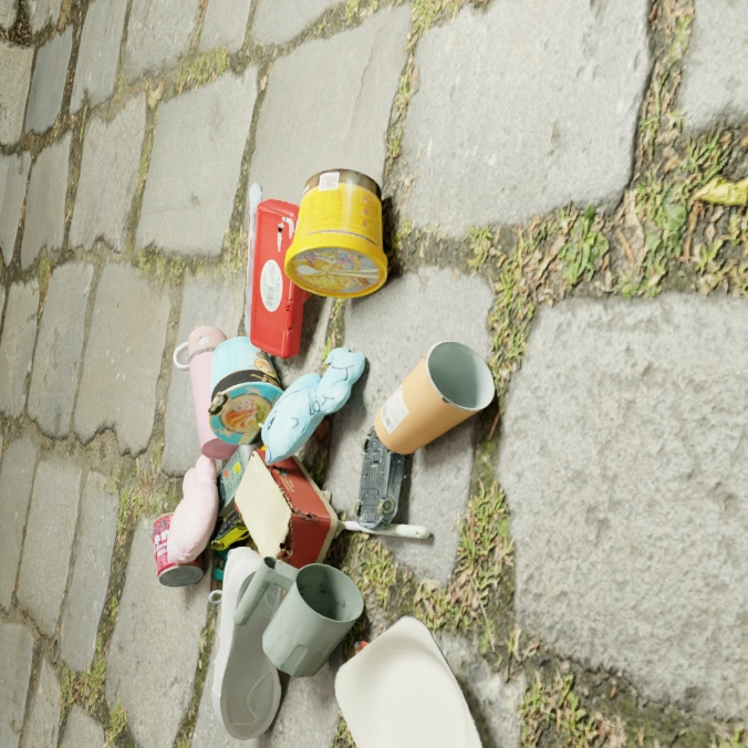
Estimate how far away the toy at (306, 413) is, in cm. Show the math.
Endpoints: (364, 355), (264, 459)
True size ~ 17.3 cm
Size in pixels = sqrt((364 - 264)**2 + (459 - 355)**2) = 144 px
Focal length ~ 1020 px
Depth = focal length * true size / size in pixels = 1020 * 17.3 / 144 = 122.5 cm
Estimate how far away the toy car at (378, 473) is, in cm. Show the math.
Endpoints: (375, 430), (364, 527)
True size ~ 10.5 cm
Size in pixels = sqrt((375 - 364)**2 + (527 - 430)**2) = 98 px
Depth = focal length * true size / size in pixels = 1020 * 10.5 / 98 = 109.3 cm
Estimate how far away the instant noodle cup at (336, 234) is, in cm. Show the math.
Endpoints: (338, 168), (338, 298)
True size ~ 15.1 cm
Size in pixels = 298 - 168 = 130 px
Depth = focal length * true size / size in pixels = 1020 * 15.1 / 130 = 118.5 cm
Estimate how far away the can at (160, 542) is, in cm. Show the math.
Endpoints: (165, 513), (184, 586)
True size ~ 11.0 cm
Size in pixels = sqrt((184 - 165)**2 + (586 - 513)**2) = 75 px
Depth = focal length * true size / size in pixels = 1020 * 11.0 / 75 = 149.6 cm
